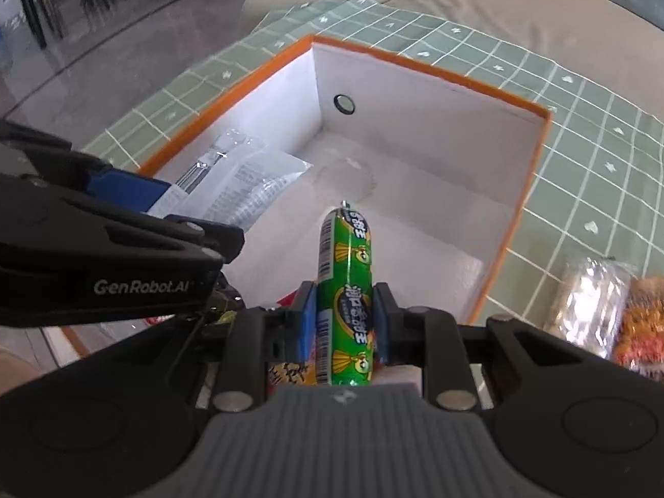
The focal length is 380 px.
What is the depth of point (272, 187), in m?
0.198
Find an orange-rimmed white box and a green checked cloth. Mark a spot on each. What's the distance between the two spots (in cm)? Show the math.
Orange-rimmed white box: pixel (434, 155), depth ~ 33.8 cm
Green checked cloth: pixel (621, 187), depth ~ 33.8 cm
Offset across the image ~ 22.3 cm
Depth offset = 33.8 - 33.8 = 0.0 cm
Total distance = sqrt(offset across the image**2 + depth offset**2) = sqrt(22.3**2 + 0.0**2) = 22.3 cm
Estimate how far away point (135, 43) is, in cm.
158.1
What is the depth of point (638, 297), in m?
0.238
